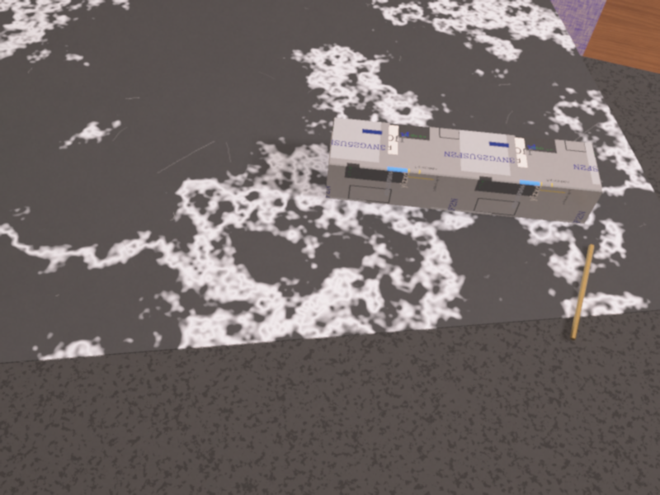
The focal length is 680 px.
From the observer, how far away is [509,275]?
44.7cm

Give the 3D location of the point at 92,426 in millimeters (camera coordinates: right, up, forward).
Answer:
(-130, -98, 371)

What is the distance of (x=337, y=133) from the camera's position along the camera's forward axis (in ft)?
1.533

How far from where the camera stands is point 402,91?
0.553 meters

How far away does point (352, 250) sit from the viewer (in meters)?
0.452

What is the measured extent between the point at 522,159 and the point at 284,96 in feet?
0.639

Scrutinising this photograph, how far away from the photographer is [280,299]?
426 mm

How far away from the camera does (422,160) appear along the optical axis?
45.6cm

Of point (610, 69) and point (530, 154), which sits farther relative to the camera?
point (610, 69)

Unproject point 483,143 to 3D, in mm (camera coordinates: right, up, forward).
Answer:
(106, 72, 469)

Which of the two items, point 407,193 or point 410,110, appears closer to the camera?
point 407,193

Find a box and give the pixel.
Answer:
(462, 171)

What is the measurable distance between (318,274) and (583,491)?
198mm

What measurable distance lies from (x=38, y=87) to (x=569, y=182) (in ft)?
1.326

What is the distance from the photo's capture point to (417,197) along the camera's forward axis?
469 mm

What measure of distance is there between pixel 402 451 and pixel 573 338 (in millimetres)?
132

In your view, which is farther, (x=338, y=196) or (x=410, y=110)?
(x=410, y=110)

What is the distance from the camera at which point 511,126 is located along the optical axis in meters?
0.535
